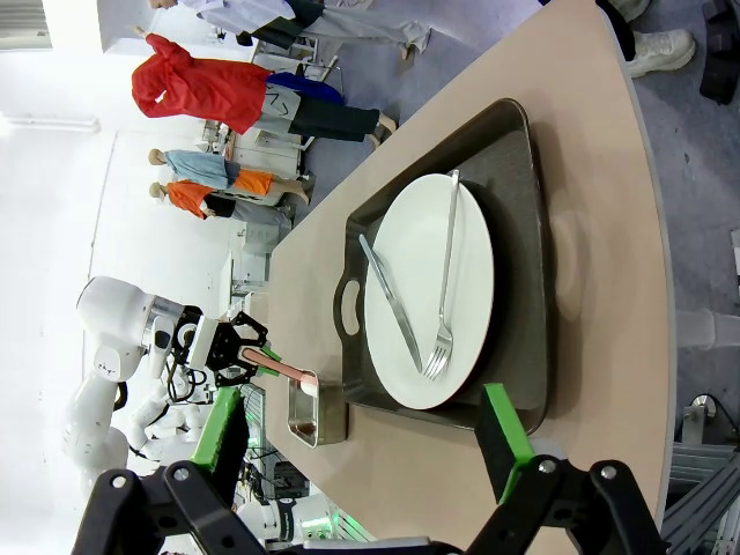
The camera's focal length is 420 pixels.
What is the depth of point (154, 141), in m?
4.179
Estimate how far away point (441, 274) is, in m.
0.444
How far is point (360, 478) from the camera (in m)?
0.605
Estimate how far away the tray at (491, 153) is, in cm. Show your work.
Real size: about 29.6 cm
Opposite edges: (444, 140), (444, 423)
Size in pixels = 423 - 140 = 283 px
Distance from the camera = focal length * real size / size in pixels = 420 * 29.6 / 283 = 43.9 cm
